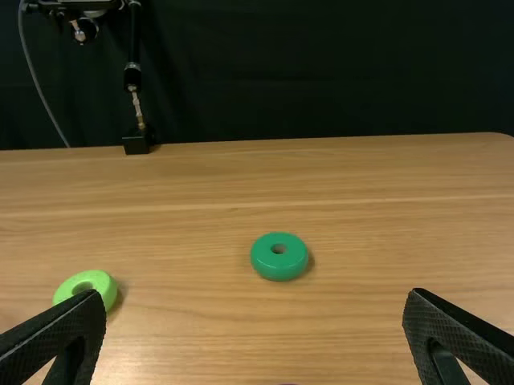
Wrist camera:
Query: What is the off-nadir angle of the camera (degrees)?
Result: 59
